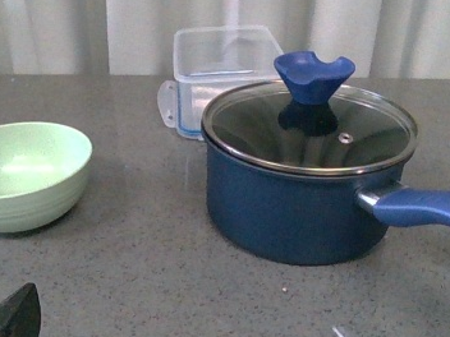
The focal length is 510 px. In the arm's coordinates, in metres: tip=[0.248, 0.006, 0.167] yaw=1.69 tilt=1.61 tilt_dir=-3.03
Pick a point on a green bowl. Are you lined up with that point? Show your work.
Green bowl: at (12, 176)
Going straight down, the gripper lands: below the picture
Offset right in the picture ≈ -0.189 m
Offset up in the picture ≈ 0.356 m
Picture right, in the arm's axes = (cos(yaw), sin(yaw)) = (cos(1.69), sin(1.69)) = (-0.119, 0.993)
Picture up, in the arm's axes = (-sin(yaw), cos(yaw)) = (-0.993, -0.119)
Move = offset right * picture right + offset up * picture up = -0.189 * (-0.119, 0.993) + 0.356 * (-0.993, -0.119) = (-0.331, -0.230) m
Goal = tip + move = (0.248, 0.006) + (-0.331, -0.230) = (-0.083, -0.224) m
Length of the move = sqrt((-0.331)^2 + (-0.230)^2) = 0.403 m
Lined up (within 0.02 m)? 0.403 >= 0.02, so no
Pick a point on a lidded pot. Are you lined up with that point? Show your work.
Lidded pot: at (306, 184)
Going straight down, the gripper lands: below the picture
Offset right in the picture ≈ 0.065 m
Offset up in the picture ≈ 0.230 m
Picture right, in the arm's axes = (cos(yaw), sin(yaw)) = (cos(1.69), sin(1.69)) = (-0.119, 0.993)
Picture up, in the arm's axes = (-sin(yaw), cos(yaw)) = (-0.993, -0.119)
Move = offset right * picture right + offset up * picture up = 0.065 * (-0.119, 0.993) + 0.230 * (-0.993, -0.119) = (-0.236, 0.037) m
Goal = tip + move = (0.248, 0.006) + (-0.236, 0.037) = (0.012, 0.043) m
Length of the move = sqrt((-0.236)^2 + 0.037^2) = 0.239 m
Lined up (within 0.02 m)? 0.239 >= 0.02, so no
